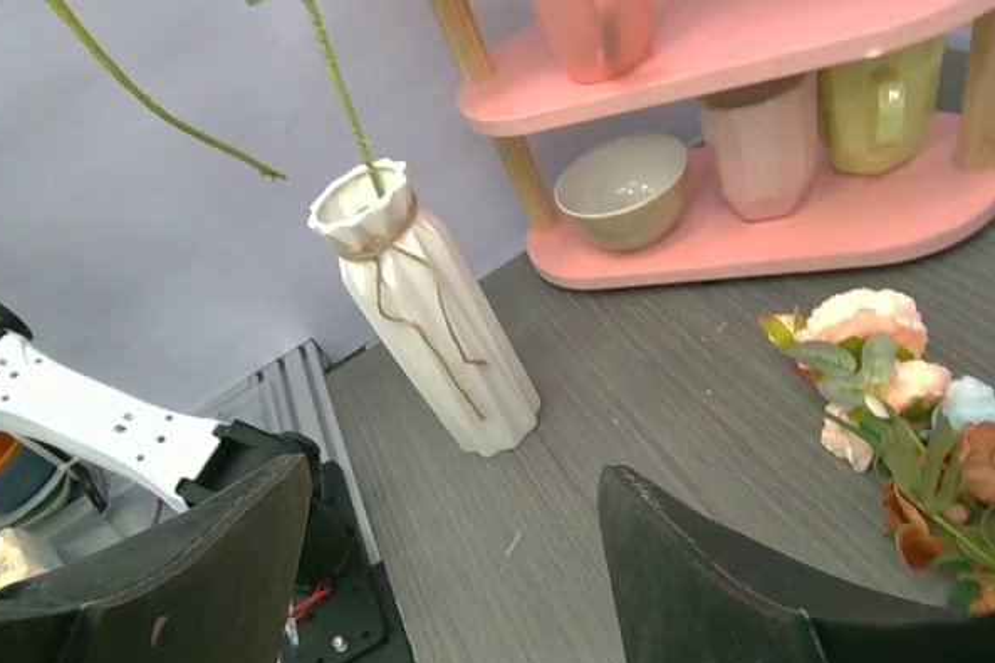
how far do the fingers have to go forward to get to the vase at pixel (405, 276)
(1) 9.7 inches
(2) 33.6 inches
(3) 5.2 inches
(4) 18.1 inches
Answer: 1
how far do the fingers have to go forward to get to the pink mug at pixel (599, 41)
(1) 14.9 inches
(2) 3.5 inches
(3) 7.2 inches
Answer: 1
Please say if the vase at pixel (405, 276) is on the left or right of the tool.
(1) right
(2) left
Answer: 2
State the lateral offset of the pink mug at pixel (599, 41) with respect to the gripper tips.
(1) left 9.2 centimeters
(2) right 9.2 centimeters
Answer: 2
